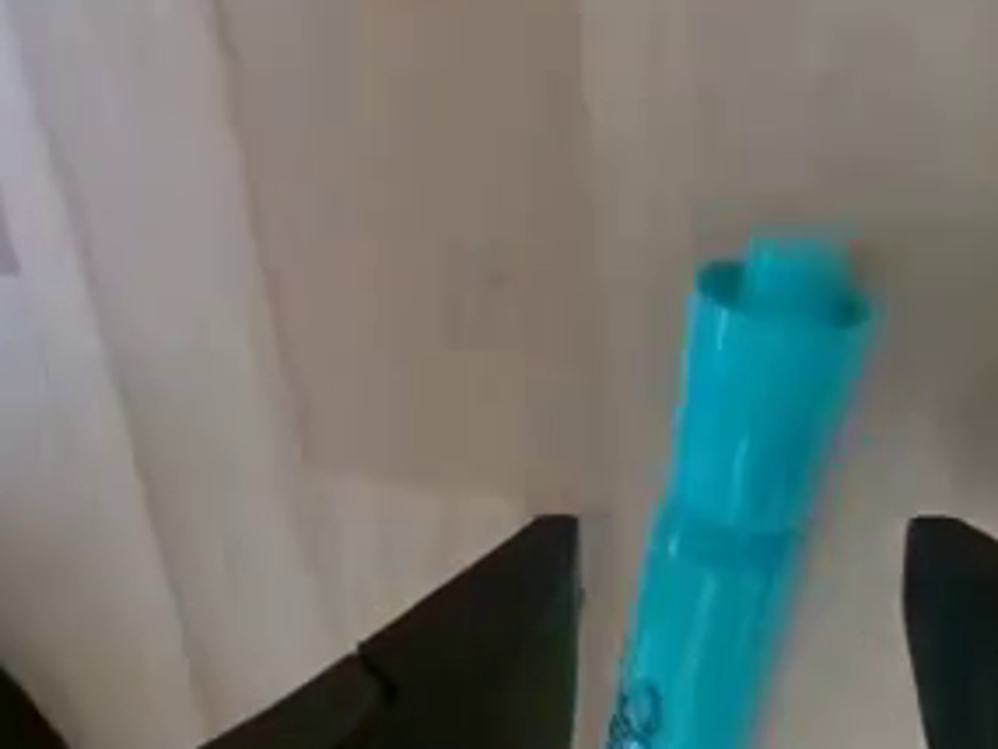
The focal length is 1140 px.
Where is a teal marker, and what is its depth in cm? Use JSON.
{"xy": [723, 593], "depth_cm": 11.8}
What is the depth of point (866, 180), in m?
0.12
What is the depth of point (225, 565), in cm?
17.4
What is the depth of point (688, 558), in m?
0.12
